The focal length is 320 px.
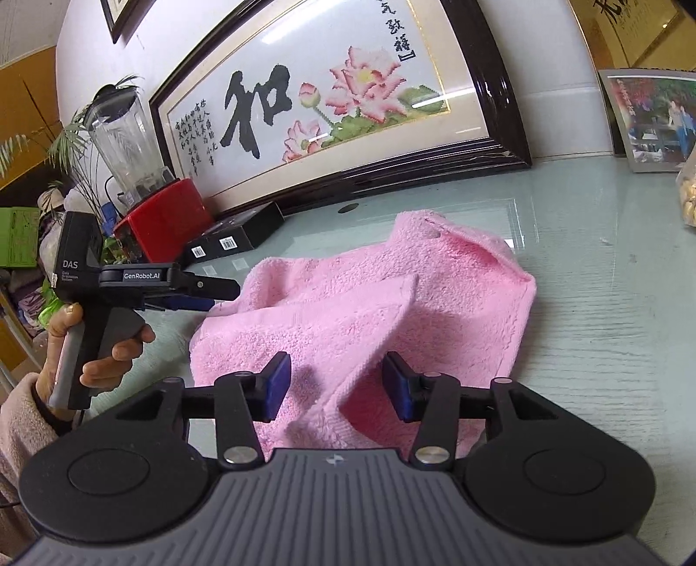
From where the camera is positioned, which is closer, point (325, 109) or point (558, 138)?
point (558, 138)

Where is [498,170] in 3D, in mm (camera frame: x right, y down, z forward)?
(213, -149, 370)

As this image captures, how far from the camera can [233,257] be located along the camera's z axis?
535 mm

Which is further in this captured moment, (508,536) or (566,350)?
(566,350)

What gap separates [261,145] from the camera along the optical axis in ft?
1.917

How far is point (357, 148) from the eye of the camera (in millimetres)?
478

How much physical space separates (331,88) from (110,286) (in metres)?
0.434

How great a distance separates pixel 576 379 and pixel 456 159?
0.347 metres

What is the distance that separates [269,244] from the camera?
50.8cm

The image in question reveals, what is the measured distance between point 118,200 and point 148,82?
379 millimetres

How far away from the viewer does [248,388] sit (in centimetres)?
9.1

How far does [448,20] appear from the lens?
0.305m

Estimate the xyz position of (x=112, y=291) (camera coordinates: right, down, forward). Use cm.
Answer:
(-18.5, 0.6, 22.1)

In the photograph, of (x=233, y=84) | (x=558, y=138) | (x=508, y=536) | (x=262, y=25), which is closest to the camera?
(x=508, y=536)

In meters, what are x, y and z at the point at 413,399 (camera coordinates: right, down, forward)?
(0.022, 0.034, 0.088)

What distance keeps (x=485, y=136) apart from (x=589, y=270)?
26.2 centimetres

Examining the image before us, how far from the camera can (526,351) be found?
148 millimetres

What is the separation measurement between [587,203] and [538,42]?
0.271 m

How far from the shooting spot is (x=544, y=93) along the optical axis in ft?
1.091

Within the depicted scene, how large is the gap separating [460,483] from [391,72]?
48.9 centimetres

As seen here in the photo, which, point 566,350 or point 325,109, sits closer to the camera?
point 566,350

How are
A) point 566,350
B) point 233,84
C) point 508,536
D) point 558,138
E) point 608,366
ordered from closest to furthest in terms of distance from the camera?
point 508,536 < point 608,366 < point 566,350 < point 558,138 < point 233,84

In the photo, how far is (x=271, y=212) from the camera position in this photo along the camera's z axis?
55.7 centimetres
